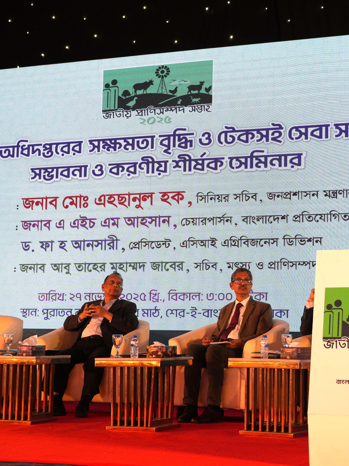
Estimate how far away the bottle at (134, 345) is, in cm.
672.8
